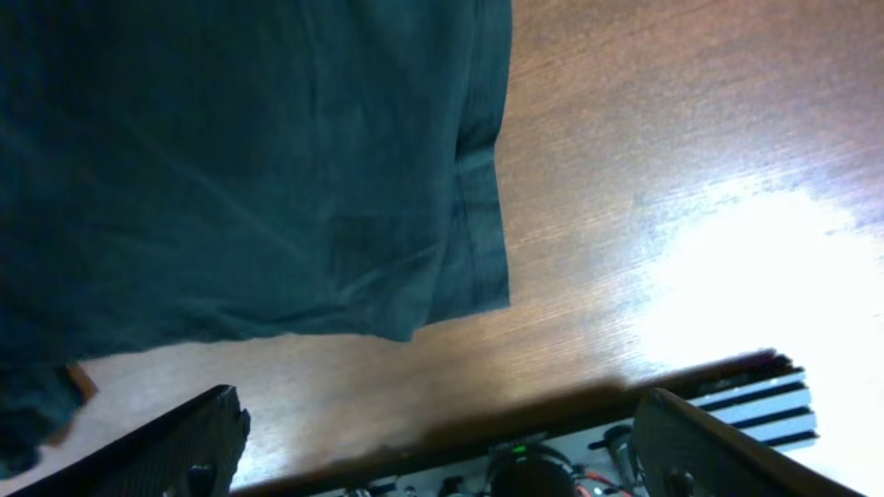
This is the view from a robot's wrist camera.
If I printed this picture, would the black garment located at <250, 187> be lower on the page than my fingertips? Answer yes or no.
no
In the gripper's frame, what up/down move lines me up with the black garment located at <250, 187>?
down by 2.2 centimetres
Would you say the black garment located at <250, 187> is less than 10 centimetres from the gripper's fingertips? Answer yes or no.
no
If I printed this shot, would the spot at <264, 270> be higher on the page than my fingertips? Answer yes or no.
yes
